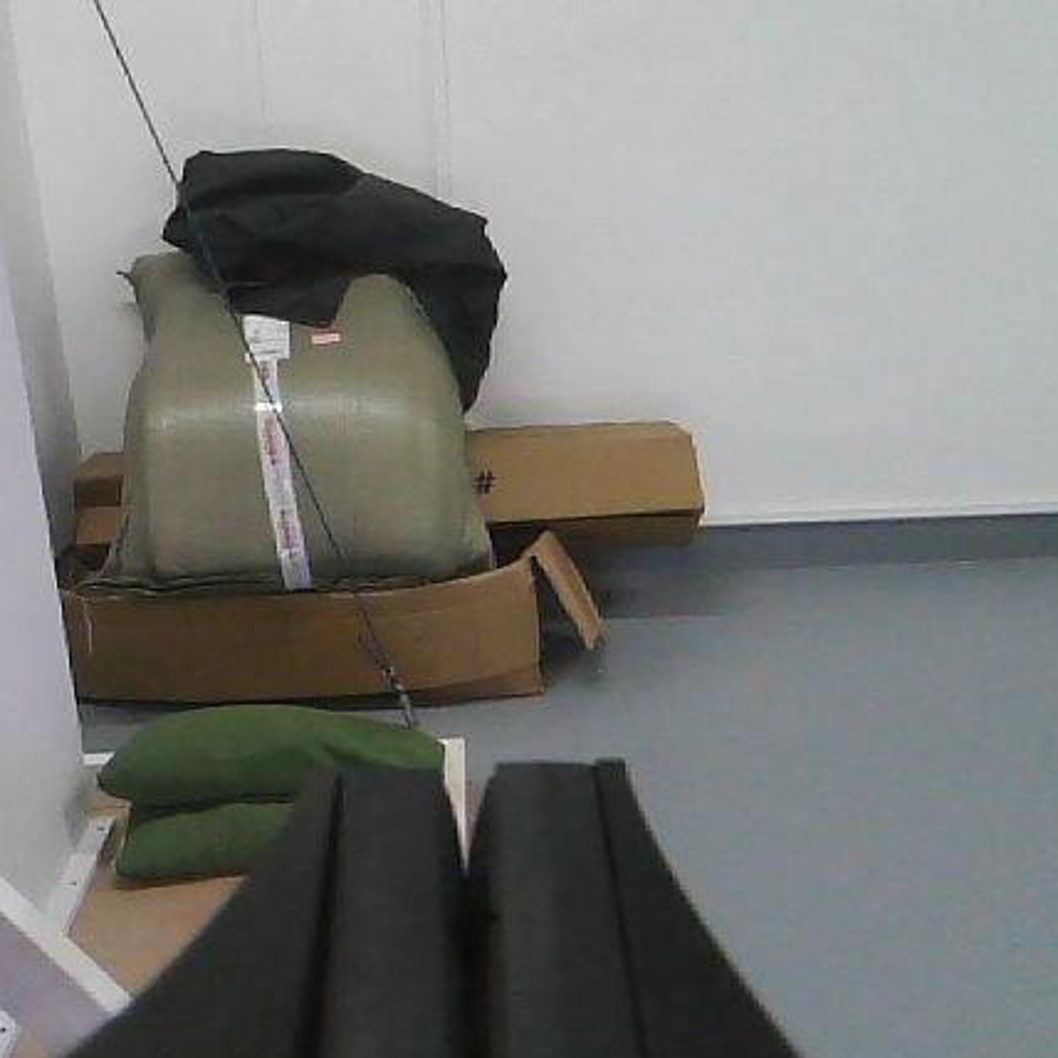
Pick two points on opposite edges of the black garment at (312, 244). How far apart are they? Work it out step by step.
Real size ≈ 59.8 cm
Edges: (181, 189), (496, 321)
Size in pixels = √((496 − 181)² + (321 − 189)²) = 342 px
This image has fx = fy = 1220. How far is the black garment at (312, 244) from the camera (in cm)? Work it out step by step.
Distance = focal length × real size / size in pixels = 1220 × 59.8 / 342 = 213.3 cm
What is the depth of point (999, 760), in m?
1.899
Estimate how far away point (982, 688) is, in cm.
211.2
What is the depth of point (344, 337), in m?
2.085
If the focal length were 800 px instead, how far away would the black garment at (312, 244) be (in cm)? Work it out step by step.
Distance = focal length × real size / size in pixels = 800 × 59.8 / 342 = 139.9 cm
